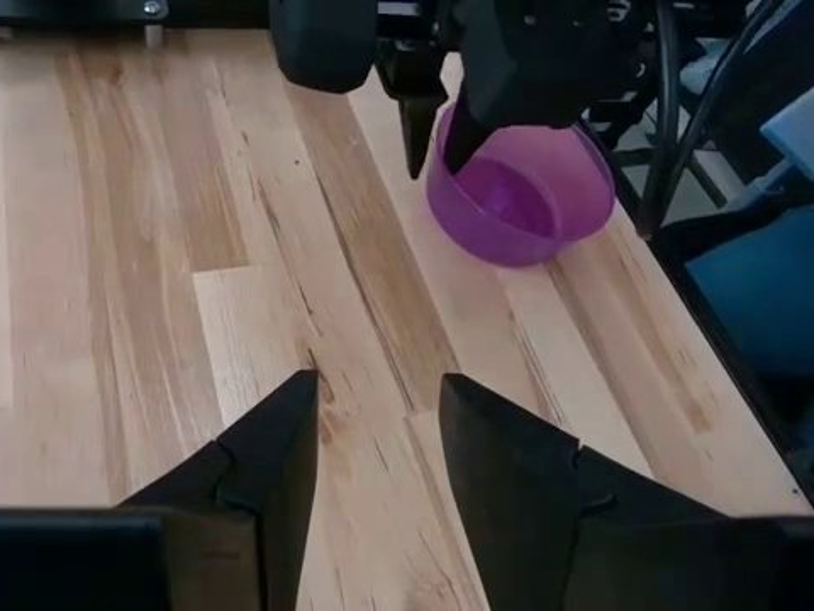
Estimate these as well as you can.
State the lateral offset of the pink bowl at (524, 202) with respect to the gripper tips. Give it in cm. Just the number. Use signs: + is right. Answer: +12.0
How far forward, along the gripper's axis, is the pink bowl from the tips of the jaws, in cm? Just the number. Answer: 29.3
